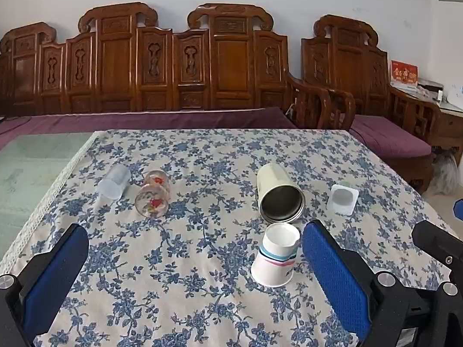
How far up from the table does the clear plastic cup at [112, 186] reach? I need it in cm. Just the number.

5.3

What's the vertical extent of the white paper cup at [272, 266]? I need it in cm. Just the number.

8.4

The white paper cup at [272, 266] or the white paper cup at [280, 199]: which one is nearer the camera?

white paper cup at [272, 266]

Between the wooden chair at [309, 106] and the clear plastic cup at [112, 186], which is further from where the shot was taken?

wooden chair

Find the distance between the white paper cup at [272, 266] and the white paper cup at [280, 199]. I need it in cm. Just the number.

19.6

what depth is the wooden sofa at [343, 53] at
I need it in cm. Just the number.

147.4

